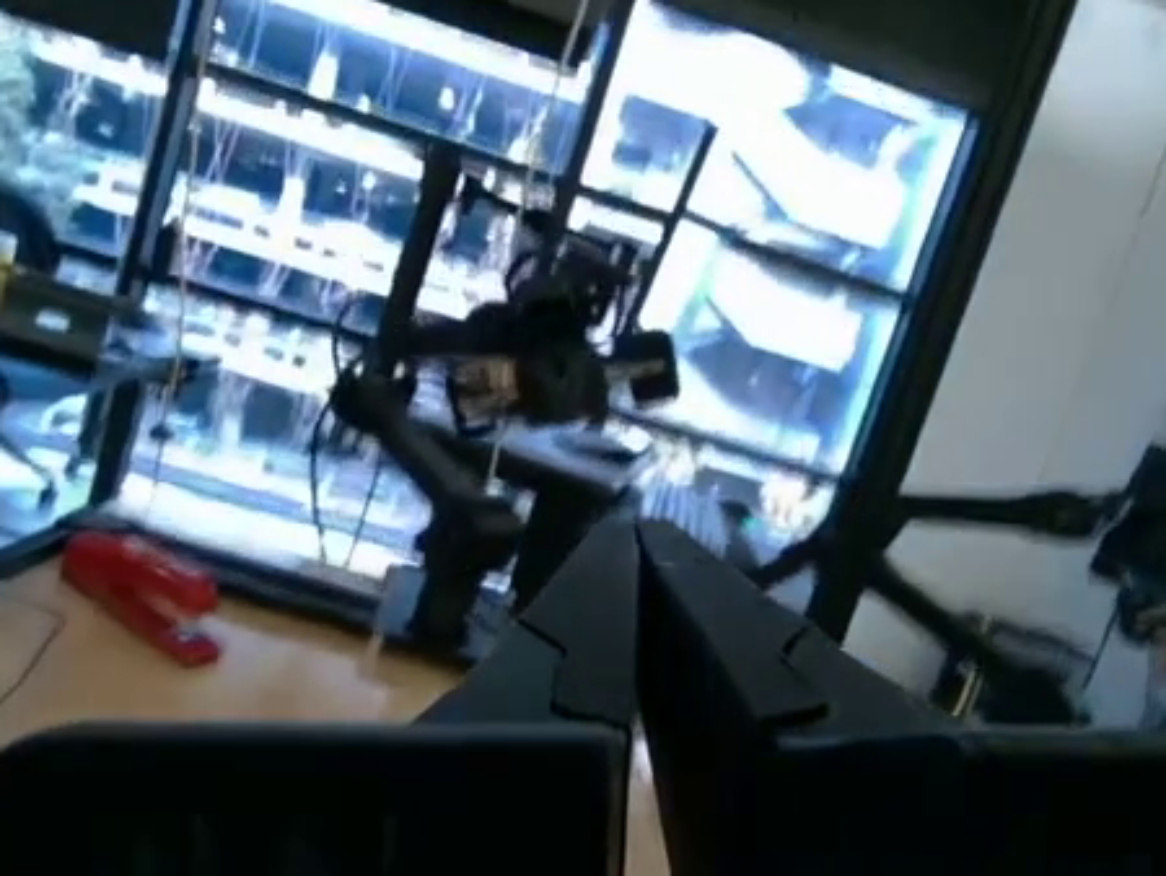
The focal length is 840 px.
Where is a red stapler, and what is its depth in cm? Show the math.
Position in the image: (138, 579)
Edges: (124, 625), (173, 555)
Size in pixels = sqrt((173 - 124)**2 + (625 - 555)**2) = 85 px
Actual size ~ 7.0 cm
Distance = focal length * actual size / size in pixels = 840 * 7.0 / 85 = 69.2 cm
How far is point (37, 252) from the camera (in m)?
2.745
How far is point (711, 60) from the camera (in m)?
2.835
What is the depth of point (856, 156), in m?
2.876
